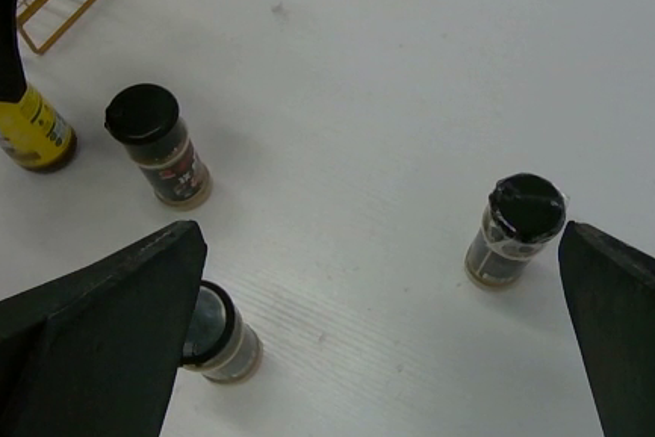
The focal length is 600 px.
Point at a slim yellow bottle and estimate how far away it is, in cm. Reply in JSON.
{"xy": [27, 129], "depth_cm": 38.5}
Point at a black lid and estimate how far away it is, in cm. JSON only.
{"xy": [142, 114], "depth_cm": 33.6}
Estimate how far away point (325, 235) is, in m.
0.415
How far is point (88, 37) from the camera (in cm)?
48.6
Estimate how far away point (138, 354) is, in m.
0.112
